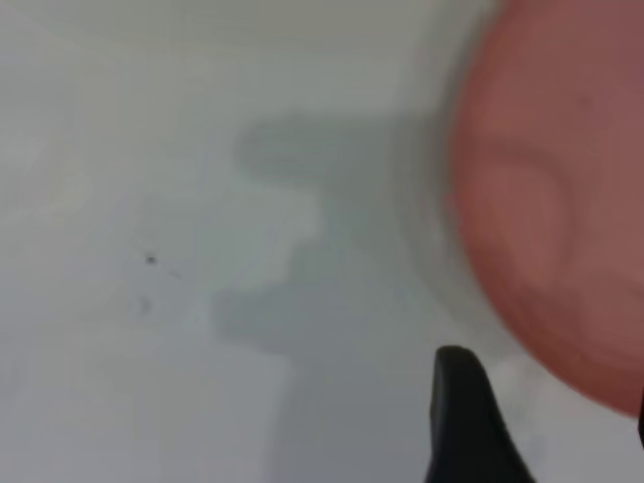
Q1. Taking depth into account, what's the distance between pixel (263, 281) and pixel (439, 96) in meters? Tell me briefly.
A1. My estimate is 0.110 metres.

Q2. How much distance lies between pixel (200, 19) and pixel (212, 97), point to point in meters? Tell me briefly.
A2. I'd say 0.033 metres.

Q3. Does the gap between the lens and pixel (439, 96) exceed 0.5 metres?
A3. no

